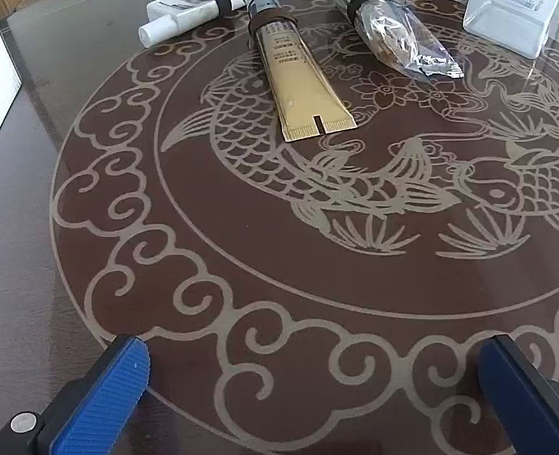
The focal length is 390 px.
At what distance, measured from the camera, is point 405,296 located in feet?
0.41

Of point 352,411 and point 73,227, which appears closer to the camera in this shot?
point 352,411

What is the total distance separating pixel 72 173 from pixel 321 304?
13.4 cm

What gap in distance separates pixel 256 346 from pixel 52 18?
39.7 cm

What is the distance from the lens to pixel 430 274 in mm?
128

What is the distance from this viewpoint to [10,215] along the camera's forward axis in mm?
160

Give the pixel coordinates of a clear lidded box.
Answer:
(510,16)

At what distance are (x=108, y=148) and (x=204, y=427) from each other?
137mm

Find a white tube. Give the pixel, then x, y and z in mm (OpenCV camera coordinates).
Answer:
[194, 8], at (-61, -150, 236)

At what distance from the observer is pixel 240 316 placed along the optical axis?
4.91 inches

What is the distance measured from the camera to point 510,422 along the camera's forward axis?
80mm

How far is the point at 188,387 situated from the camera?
0.366 ft

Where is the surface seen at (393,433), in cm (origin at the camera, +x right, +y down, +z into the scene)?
(3.2, 6.0, 9.9)

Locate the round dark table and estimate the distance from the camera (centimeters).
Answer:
(321,422), 10.3 centimeters

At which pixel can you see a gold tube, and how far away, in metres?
(299, 75), 0.183 metres

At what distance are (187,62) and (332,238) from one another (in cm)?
15.1

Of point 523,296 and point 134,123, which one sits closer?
point 523,296

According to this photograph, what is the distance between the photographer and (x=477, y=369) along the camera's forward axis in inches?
4.19

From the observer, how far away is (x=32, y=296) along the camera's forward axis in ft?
0.44

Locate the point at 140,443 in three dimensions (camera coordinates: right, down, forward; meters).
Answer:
(-0.044, 0.065, 0.101)

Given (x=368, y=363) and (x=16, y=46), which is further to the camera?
(x=16, y=46)
